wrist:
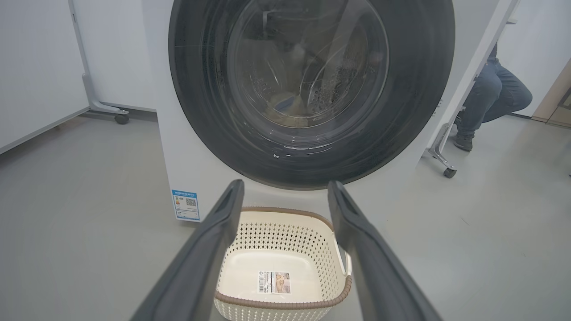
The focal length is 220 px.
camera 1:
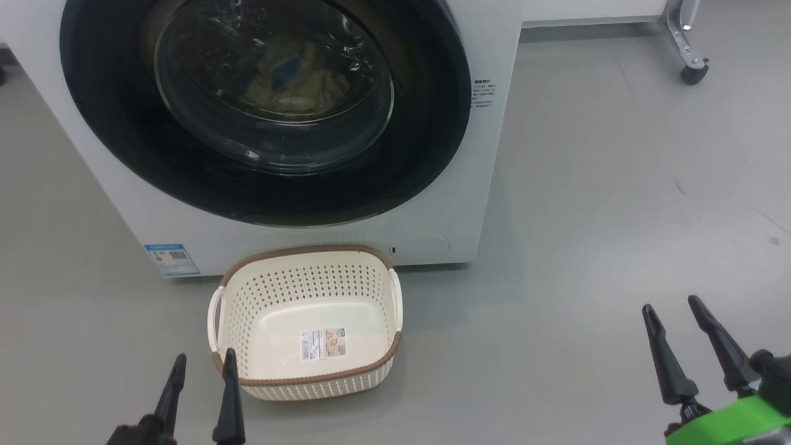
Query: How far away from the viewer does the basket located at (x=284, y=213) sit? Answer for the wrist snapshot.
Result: By my estimate, the basket located at (x=284, y=213) is 553 millimeters from the camera.
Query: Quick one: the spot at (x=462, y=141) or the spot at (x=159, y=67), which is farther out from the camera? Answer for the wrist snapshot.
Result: Of the spot at (x=159, y=67) and the spot at (x=462, y=141), the one sitting further away is the spot at (x=462, y=141).
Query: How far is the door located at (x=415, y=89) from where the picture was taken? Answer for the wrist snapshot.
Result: The door located at (x=415, y=89) has a depth from the camera of 366 millimeters.
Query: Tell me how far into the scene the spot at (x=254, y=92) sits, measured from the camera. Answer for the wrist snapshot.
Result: The spot at (x=254, y=92) lies at roughly 440 millimeters from the camera.
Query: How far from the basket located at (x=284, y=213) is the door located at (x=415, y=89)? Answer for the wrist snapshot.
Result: The Euclidean distance from the door located at (x=415, y=89) to the basket located at (x=284, y=213) measures 391 millimeters.
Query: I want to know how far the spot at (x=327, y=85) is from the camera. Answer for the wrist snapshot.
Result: The distance from the camera to the spot at (x=327, y=85) comes out to 428 millimeters.
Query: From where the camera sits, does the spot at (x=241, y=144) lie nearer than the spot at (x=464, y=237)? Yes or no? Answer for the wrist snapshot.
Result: yes
